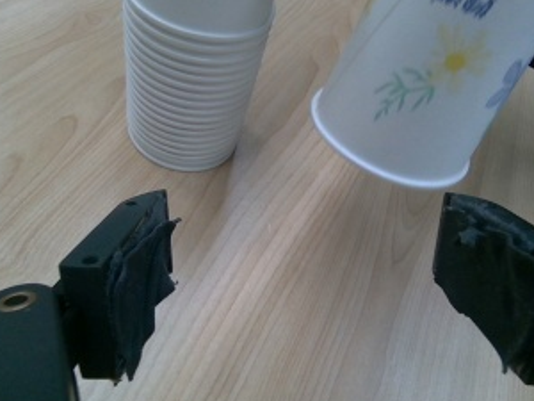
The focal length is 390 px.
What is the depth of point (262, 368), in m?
0.189
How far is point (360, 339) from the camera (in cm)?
20.9
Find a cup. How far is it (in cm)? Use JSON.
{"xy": [436, 56], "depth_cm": 11.9}
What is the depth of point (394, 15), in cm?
12.1
